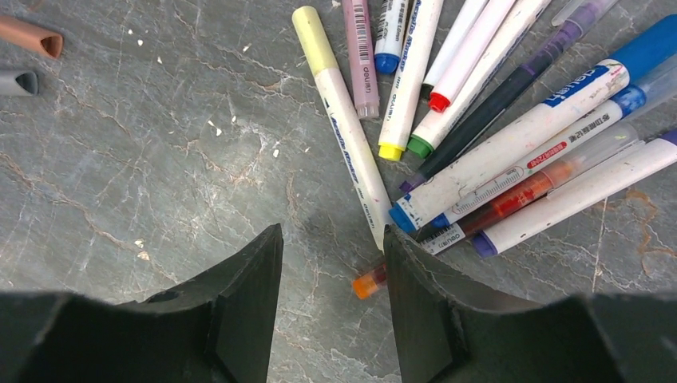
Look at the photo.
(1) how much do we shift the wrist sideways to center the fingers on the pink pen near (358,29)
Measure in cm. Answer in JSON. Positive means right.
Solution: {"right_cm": 1.1}
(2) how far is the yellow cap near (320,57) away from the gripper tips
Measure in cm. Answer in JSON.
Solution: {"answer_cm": 7.8}
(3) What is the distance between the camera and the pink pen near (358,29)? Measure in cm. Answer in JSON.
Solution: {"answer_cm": 15.0}
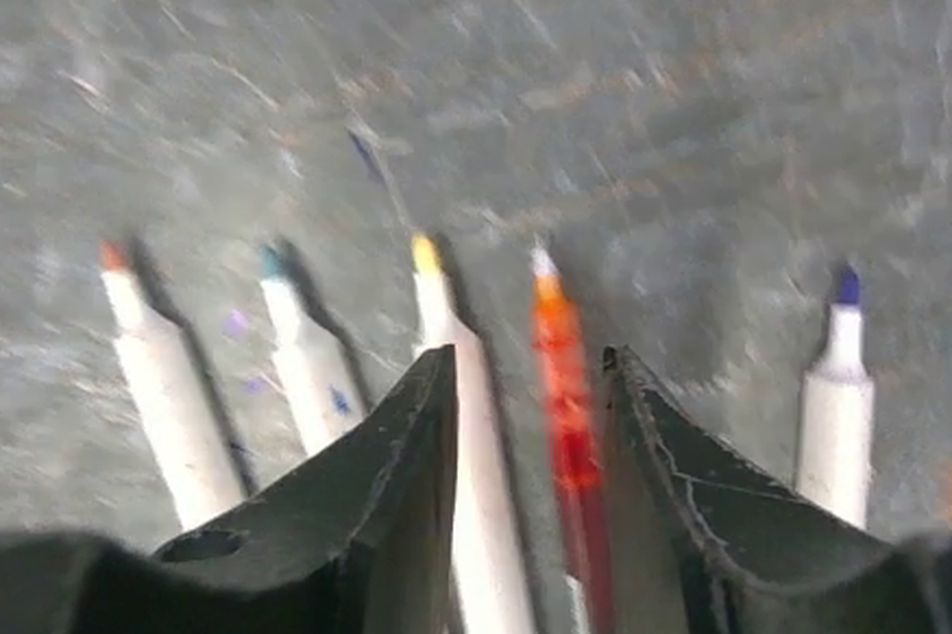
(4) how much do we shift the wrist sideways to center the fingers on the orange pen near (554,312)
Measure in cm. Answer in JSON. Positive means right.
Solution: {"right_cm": 0.4}
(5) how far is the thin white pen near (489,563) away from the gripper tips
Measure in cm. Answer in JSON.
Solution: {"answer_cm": 5.4}
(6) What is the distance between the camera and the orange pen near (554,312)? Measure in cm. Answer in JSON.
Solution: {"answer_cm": 18.4}
